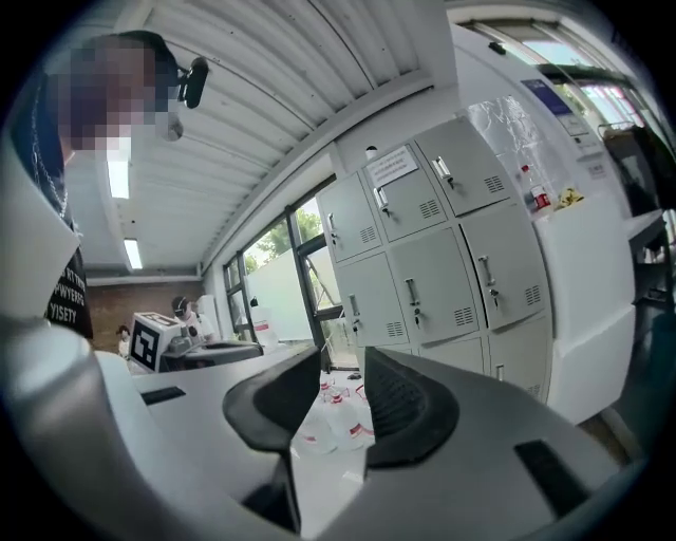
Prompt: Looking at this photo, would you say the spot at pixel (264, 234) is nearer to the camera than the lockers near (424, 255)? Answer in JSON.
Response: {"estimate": false}

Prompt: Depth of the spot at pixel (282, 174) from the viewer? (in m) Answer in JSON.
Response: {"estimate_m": 1.67}

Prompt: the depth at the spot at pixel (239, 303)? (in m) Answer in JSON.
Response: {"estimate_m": 3.18}

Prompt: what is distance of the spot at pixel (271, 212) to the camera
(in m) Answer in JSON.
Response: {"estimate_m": 2.21}

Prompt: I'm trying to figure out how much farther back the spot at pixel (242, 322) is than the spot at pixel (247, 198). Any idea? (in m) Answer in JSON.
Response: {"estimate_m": 1.03}

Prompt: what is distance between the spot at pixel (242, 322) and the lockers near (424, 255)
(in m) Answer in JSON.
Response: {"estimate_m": 3.74}

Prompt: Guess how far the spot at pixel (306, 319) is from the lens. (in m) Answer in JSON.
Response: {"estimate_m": 2.05}

